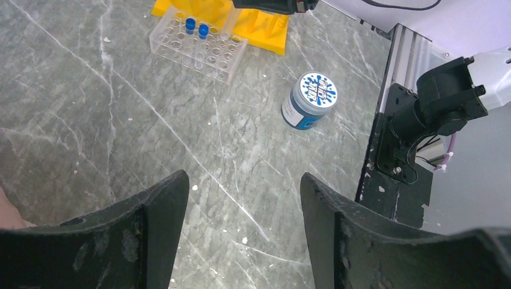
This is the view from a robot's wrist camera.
- Please, the length of the blue-lidded jar seen at [311, 99]?
- About 0.089 m
- How wide is the blue-lidded jar seen at [311, 99], so I know how far to open the claw?
- About 0.059 m
- How far back from the lens is the tiny blue-capped vial seen at [190, 22]?
- About 0.334 m
